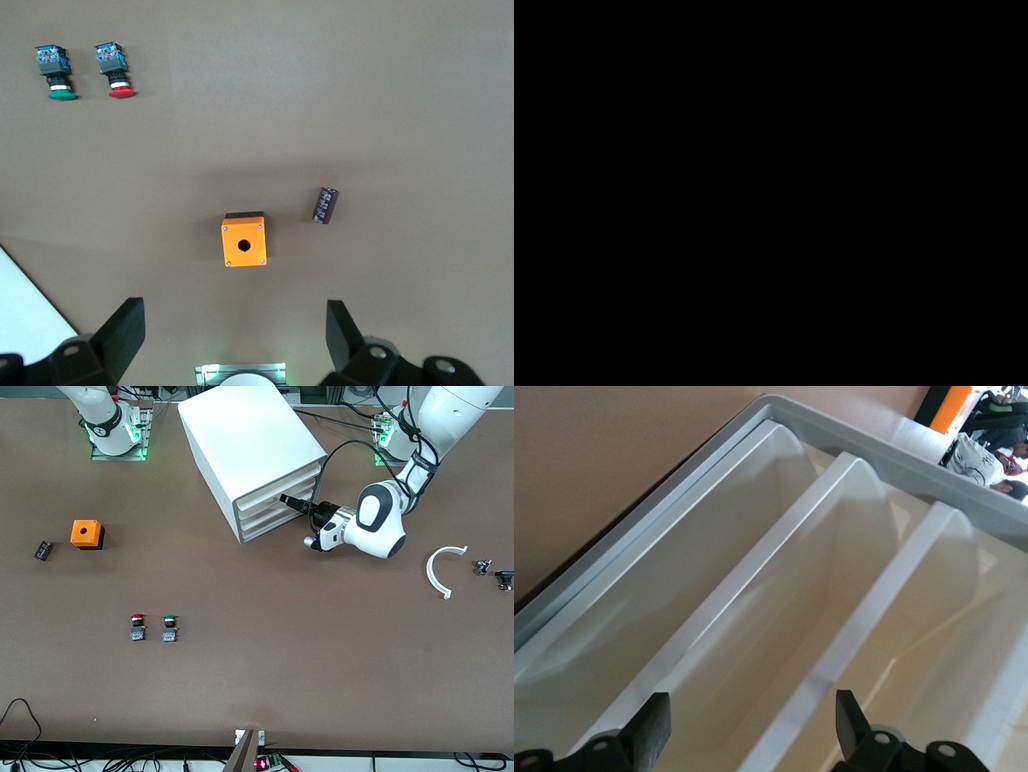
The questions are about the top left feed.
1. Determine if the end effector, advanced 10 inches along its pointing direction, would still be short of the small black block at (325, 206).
yes
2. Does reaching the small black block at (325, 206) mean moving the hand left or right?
Right, no doubt.
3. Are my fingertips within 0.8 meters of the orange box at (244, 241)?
yes
